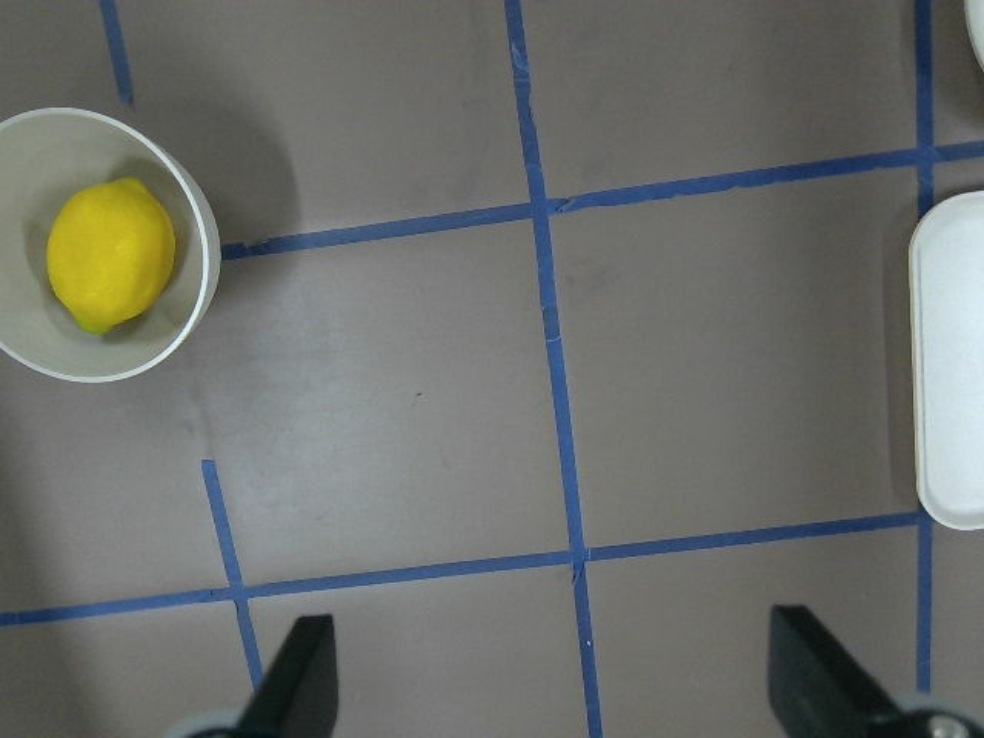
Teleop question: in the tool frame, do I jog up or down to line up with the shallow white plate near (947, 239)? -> up
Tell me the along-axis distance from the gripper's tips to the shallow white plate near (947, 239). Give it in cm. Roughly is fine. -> 30 centimeters
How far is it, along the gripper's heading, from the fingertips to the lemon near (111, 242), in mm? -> 252 millimeters
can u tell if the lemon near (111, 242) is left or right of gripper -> left
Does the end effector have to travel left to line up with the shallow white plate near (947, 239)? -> no
